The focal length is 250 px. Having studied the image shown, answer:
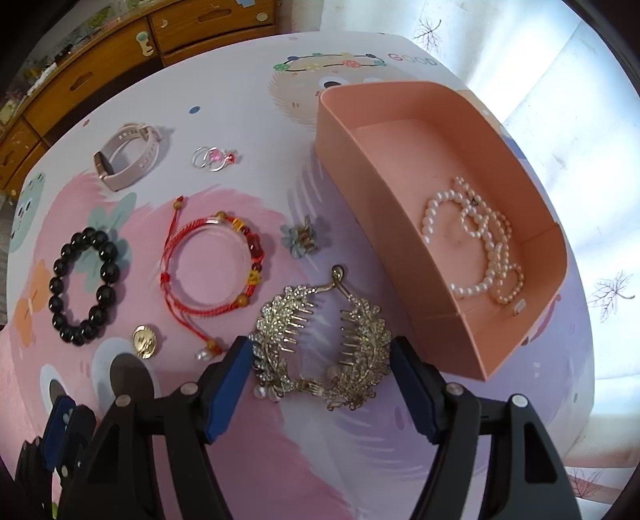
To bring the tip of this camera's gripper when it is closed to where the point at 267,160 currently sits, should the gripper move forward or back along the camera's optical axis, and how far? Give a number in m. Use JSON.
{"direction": "forward", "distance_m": 0.023}

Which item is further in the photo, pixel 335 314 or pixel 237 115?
pixel 237 115

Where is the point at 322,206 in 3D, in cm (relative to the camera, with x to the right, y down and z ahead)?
(0.1, -4.3, 14.8)

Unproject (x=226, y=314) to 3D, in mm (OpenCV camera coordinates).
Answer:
(-53, 22, 128)

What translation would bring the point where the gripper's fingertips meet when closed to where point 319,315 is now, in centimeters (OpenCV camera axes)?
(-0.2, -1.5, 0.4)

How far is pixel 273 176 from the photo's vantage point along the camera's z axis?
5.90 inches

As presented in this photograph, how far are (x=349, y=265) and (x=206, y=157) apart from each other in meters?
0.13

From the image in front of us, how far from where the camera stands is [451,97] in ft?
0.45

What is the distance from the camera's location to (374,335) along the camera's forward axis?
0.12m

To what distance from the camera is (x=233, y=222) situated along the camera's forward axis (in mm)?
133

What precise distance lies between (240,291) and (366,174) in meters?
0.09

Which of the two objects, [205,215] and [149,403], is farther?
[205,215]

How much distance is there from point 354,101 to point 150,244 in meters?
0.17

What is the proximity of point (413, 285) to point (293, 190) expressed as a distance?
3.65 inches

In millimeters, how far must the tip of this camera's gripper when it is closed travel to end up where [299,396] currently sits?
33

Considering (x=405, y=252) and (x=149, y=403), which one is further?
(x=405, y=252)

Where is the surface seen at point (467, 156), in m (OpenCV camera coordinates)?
(0.125, -0.102, 0.163)

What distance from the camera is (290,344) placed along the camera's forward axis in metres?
0.13

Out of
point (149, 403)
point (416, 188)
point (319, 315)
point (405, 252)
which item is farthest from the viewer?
point (416, 188)

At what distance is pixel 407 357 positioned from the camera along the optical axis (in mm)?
96

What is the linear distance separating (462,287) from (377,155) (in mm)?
110

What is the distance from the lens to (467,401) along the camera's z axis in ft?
0.21

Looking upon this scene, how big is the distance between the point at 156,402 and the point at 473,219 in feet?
0.71

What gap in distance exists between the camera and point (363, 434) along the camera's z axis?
12.0 cm

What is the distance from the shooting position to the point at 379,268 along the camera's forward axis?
143 mm

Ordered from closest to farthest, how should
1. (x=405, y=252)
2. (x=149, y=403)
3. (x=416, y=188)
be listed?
(x=149, y=403) → (x=405, y=252) → (x=416, y=188)

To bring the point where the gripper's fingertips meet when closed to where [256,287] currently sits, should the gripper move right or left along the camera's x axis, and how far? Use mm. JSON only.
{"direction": "left", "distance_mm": 37}
